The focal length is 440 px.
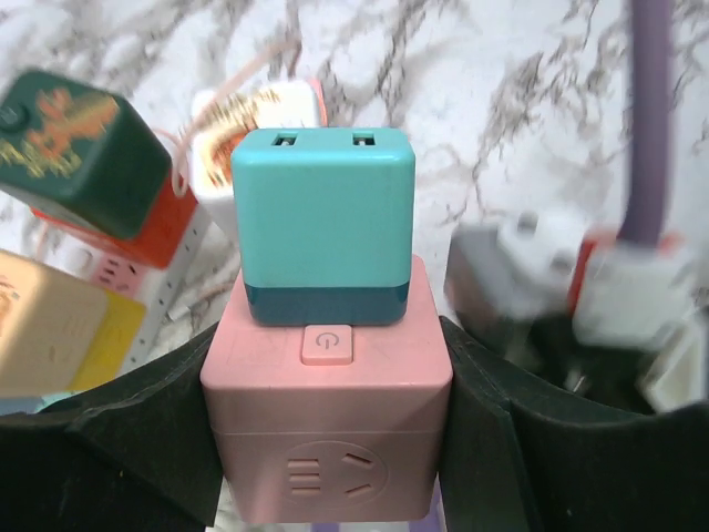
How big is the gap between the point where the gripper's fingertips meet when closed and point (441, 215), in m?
0.205

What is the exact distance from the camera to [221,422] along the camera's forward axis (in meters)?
0.101

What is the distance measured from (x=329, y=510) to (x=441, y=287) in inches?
8.51

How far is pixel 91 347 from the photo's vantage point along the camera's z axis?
0.234 meters

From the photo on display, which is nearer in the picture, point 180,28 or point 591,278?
point 591,278

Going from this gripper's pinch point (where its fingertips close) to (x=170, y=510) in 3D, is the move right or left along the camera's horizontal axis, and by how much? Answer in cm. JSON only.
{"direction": "left", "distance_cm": 3.1}

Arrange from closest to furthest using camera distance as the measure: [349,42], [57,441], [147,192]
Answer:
[57,441] → [147,192] → [349,42]

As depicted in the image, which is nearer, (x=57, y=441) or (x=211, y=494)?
(x=57, y=441)

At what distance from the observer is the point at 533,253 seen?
0.111 metres

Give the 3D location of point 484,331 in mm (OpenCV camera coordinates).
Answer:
(35, 16, 118)

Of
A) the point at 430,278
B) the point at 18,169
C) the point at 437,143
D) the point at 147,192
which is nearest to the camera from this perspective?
the point at 18,169

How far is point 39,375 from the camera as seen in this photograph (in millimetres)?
191

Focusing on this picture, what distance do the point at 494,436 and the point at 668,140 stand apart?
6.7 cm

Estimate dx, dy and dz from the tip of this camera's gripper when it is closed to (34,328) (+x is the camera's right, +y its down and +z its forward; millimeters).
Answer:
(-128, 5, 29)

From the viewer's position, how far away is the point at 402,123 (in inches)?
13.91

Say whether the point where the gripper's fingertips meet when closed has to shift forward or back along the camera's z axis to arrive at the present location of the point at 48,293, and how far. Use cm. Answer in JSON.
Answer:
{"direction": "forward", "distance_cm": 3.0}

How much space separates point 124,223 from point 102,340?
0.073 metres

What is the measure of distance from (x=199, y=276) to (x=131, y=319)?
0.063m

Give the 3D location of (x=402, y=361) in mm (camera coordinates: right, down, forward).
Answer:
(11, 21, 101)

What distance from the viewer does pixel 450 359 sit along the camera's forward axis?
0.105m

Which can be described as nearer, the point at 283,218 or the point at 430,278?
the point at 283,218

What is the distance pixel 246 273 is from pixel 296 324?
0.018 meters

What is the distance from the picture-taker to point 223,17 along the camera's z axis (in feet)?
1.260

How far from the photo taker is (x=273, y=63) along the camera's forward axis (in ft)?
1.215

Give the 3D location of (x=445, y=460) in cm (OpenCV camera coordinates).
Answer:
(2.4, 5.1, 11.6)

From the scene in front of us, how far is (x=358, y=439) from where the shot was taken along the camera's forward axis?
10.4 cm

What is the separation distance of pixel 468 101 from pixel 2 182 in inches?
12.47
